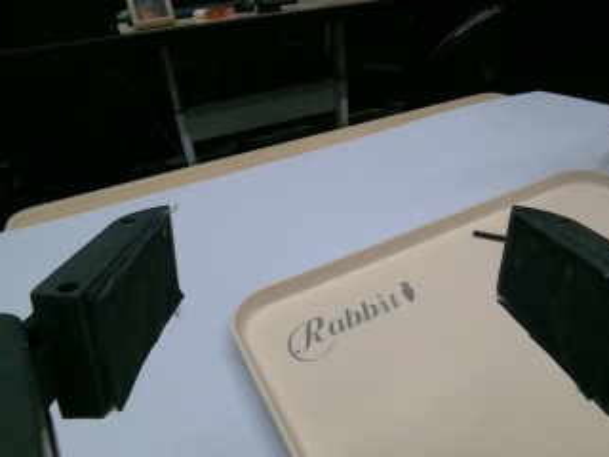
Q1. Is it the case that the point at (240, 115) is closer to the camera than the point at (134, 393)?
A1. no

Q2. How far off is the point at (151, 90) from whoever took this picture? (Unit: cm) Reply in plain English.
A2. Depth: 181.7 cm.

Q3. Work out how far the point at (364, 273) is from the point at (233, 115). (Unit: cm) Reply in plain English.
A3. Best guess: 156.7 cm.

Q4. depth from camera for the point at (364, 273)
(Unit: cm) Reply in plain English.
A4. Estimated at 31.7 cm.

